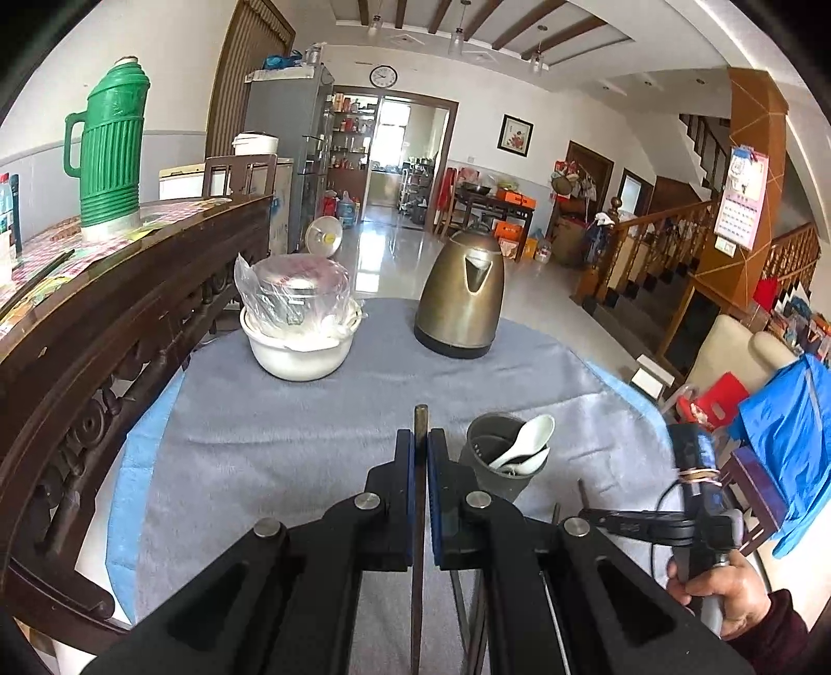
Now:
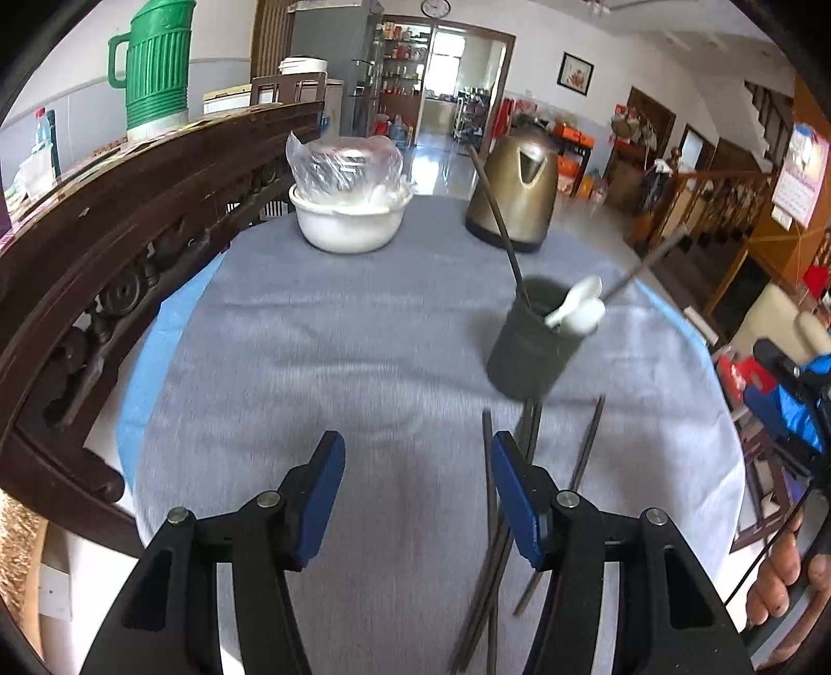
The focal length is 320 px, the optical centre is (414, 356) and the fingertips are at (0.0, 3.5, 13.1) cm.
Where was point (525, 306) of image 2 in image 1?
[475, 455]
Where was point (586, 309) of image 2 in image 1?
[538, 453]
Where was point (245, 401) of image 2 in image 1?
[224, 546]
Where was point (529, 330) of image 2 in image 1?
[481, 473]
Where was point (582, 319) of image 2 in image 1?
[534, 462]
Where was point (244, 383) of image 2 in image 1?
[219, 528]
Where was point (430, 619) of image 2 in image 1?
out of view
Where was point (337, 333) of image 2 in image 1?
[299, 472]
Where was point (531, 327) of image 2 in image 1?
[482, 472]
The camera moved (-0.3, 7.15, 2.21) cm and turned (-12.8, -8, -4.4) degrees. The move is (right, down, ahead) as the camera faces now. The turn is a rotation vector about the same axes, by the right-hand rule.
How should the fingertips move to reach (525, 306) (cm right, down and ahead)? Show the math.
In image 1: (475, 455)
Lens distortion: too large to triangulate
Depth ≈ 24.6 cm
Right of the camera ≈ 9.0 cm
Down from the camera ≈ -4.0 cm
From the fingertips = (right, down, depth) − fingertips = (9.0, -4.0, 24.6) − (0.0, 3.5, 13.1) = (9.0, -7.5, 11.5) cm
If I closed now, would that point be between the fingertips? no
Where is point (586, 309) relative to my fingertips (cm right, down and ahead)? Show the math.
In image 1: (538, 453)
Lens distortion: too large to triangulate
Depth ≈ 22.3 cm
Right of the camera ≈ 13.5 cm
Down from the camera ≈ -3.7 cm
From the fingertips = (right, down, depth) − fingertips = (13.5, -3.7, 22.3) − (0.0, 3.5, 13.1) = (13.5, -7.2, 9.2) cm
If I closed now, would that point be between the fingertips? no
